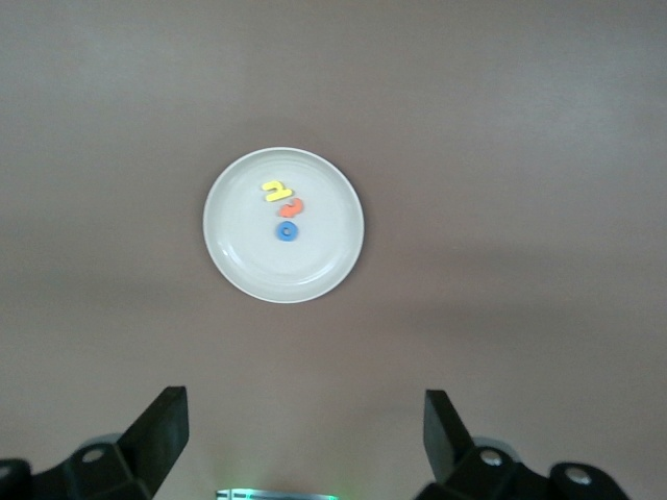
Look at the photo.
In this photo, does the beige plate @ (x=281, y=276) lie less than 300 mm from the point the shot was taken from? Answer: no
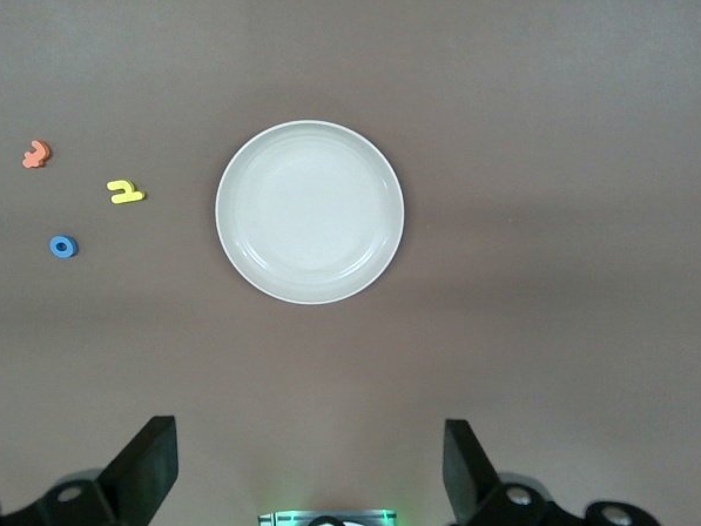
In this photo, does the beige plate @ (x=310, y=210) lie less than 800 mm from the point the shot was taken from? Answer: yes
